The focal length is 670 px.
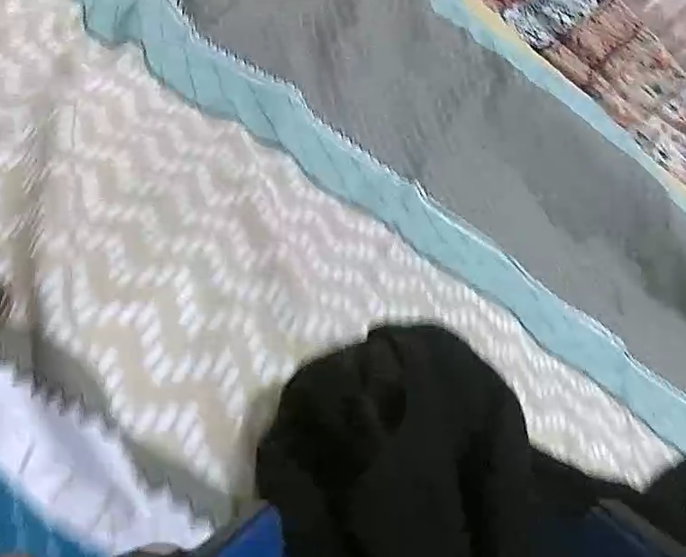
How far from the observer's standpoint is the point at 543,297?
1.775 feet

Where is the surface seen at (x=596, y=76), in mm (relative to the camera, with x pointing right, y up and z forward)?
(361, 307, 906)

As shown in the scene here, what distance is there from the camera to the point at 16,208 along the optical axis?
0.299 meters

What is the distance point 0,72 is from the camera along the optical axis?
37.2 cm

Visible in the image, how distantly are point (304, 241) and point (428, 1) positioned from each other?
1.313 feet

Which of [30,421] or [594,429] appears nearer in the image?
[30,421]

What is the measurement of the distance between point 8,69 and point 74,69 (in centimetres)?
5.2

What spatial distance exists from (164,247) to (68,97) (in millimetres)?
141

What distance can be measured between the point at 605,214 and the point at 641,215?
44mm

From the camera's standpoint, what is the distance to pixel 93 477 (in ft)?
0.714

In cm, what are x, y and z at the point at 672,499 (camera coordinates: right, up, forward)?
(22.8, -15.3, 40.9)

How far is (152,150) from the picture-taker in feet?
1.322

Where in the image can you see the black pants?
(400, 461)

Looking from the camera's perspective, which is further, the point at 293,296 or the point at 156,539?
the point at 293,296

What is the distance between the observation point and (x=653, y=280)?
0.671m

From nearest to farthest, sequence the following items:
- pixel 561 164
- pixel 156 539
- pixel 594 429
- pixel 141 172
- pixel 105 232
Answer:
pixel 156 539
pixel 105 232
pixel 141 172
pixel 594 429
pixel 561 164

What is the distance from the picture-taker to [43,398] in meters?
0.231

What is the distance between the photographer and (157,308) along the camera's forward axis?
300 mm
